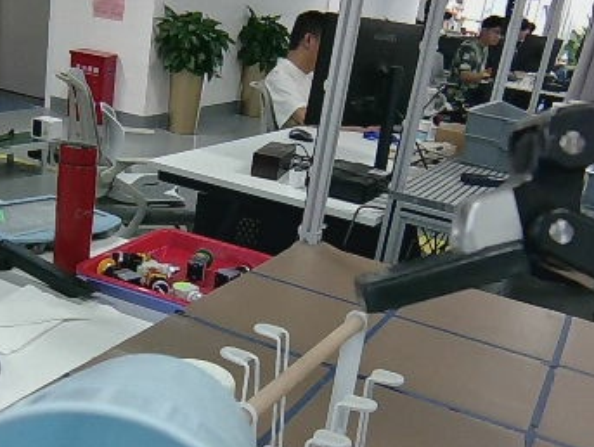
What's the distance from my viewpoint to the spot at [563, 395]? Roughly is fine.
Around 105 centimeters
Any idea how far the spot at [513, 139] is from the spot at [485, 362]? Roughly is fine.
Around 96 centimeters
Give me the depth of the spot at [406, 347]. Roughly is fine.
Around 111 centimeters
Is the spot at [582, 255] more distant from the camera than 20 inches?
No
